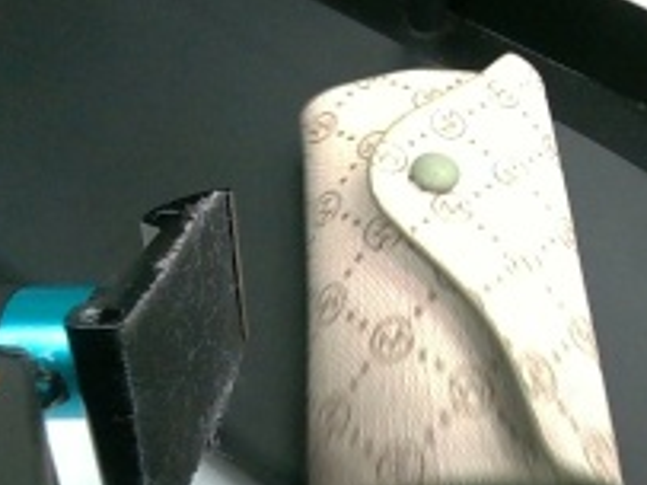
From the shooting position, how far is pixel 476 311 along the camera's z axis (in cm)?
13.3

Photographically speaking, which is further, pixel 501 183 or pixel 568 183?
pixel 568 183

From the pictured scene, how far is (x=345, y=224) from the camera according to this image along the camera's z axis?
0.151 metres

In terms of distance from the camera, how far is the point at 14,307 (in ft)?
0.279

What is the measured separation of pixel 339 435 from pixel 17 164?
124 mm

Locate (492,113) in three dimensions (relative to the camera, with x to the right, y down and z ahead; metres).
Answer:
(0.040, -0.030, 0.159)

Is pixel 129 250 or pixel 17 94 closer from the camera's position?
pixel 129 250

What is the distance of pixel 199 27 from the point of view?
0.746 ft

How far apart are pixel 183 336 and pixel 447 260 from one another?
0.207ft

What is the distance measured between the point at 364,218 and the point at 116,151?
0.281 feet

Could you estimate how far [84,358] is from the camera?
74mm

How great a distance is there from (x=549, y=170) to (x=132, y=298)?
0.352 feet

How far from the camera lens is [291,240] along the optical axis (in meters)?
0.181

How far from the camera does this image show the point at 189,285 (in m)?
0.091

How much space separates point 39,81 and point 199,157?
0.057 metres

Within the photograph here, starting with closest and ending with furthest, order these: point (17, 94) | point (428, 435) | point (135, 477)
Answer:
1. point (135, 477)
2. point (428, 435)
3. point (17, 94)

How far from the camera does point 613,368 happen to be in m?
0.156

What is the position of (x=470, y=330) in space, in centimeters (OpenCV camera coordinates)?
(2.9, 1.7, 13.1)

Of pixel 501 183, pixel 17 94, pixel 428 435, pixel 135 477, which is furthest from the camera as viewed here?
pixel 17 94

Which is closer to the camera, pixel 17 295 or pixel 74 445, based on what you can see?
pixel 17 295

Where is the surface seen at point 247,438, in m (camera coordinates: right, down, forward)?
(-0.016, 0.043, 0.153)

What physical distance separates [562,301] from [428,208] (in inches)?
1.30

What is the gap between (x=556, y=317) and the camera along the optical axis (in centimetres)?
13.0
